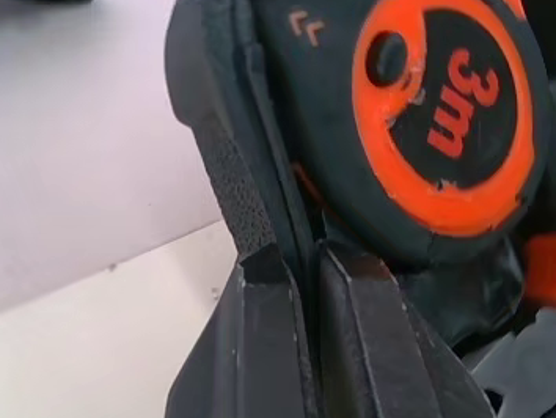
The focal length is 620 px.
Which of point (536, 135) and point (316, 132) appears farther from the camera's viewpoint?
point (536, 135)

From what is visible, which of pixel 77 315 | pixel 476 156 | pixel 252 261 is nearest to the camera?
pixel 252 261

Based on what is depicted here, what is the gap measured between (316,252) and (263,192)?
13 millimetres

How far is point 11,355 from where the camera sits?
191 mm

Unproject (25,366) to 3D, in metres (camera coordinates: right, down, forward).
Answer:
(-0.078, 0.049, 0.188)

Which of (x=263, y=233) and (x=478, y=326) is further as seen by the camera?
(x=478, y=326)

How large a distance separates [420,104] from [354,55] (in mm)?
16

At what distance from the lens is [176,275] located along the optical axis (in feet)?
0.706

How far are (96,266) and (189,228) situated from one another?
0.037 meters

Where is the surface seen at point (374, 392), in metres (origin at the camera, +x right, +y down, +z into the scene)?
(0.010, 0.019, 0.064)

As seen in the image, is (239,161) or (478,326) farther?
(478,326)

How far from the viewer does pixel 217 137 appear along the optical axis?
0.096 meters

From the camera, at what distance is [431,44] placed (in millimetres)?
112

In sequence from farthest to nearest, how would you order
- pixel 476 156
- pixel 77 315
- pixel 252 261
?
pixel 77 315 → pixel 476 156 → pixel 252 261

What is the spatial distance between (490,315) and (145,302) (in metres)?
0.120

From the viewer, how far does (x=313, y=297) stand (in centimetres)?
9.3

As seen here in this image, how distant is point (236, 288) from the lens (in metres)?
0.081

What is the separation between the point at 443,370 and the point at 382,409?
1.0cm

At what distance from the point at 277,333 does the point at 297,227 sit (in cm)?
2.7

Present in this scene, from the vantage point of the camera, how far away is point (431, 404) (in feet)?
0.210

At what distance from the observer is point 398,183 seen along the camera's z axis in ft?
0.347

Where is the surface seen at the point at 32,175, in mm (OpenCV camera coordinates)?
(-108, -15, 269)

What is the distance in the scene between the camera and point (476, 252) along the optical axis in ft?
0.382
